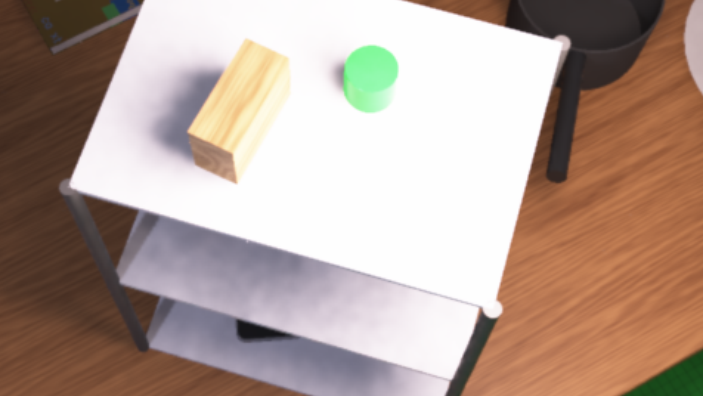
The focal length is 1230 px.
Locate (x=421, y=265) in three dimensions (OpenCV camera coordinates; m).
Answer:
(0.051, 0.049, 0.897)

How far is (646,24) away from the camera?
4.794ft

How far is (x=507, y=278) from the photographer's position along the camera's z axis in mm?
1363

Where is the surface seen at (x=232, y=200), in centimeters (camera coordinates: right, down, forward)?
(-8.9, 0.2, 91.2)

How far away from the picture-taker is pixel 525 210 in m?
1.40

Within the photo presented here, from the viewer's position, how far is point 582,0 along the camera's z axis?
1.50 meters

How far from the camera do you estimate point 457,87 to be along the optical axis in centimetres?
95.4

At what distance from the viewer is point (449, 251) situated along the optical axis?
90.2 cm

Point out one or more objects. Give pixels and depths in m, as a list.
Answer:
- pot [588, 8]: 1.494 m
- block [241, 111]: 0.876 m
- cylinder [371, 79]: 0.914 m

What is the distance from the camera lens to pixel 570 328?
1.34 m

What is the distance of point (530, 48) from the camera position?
969mm

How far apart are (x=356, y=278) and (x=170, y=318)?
0.962ft
